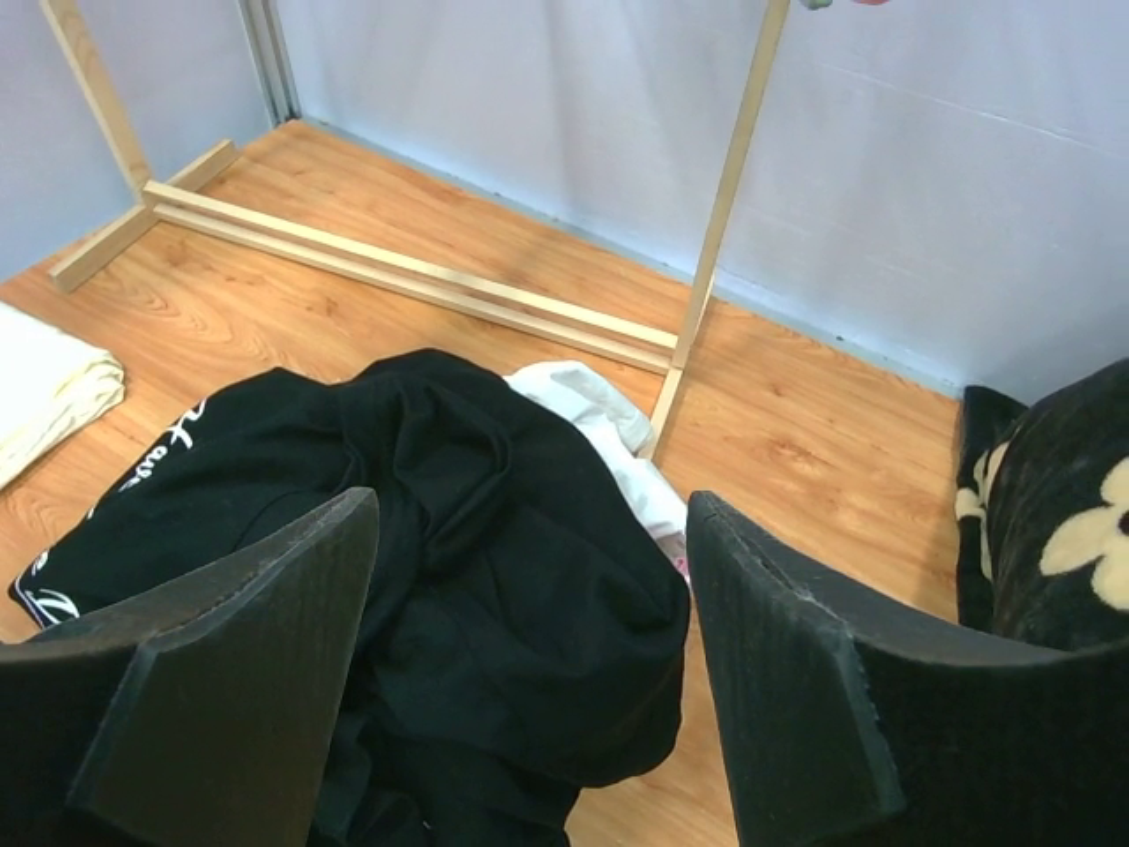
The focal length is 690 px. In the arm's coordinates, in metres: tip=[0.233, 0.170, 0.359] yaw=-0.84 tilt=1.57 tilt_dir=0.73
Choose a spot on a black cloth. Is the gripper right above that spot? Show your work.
Black cloth: pixel (515, 674)
Going straight down, the gripper lands at: (516, 730)
Gap right in the image ≈ -0.001 m
Gap up in the image ≈ 0.018 m
Image right, in the arm's axes = (cos(yaw), sin(yaw)) = (cos(-0.84), sin(-0.84)) = (0.667, -0.745)
Image up, in the arm's axes = (-sin(yaw), cos(yaw)) = (0.745, 0.667)
Move = gap right * image right + gap up * image up = -0.001 * (0.667, -0.745) + 0.018 * (0.745, 0.667) = (0.013, 0.013) m
Target = tip + move = (0.233, 0.170) + (0.013, 0.013) = (0.246, 0.183) m
Length of the move = sqrt(0.013^2 + 0.013^2) = 0.018 m
Lined up (within 0.02 m)? 0.018 < 0.02, so yes
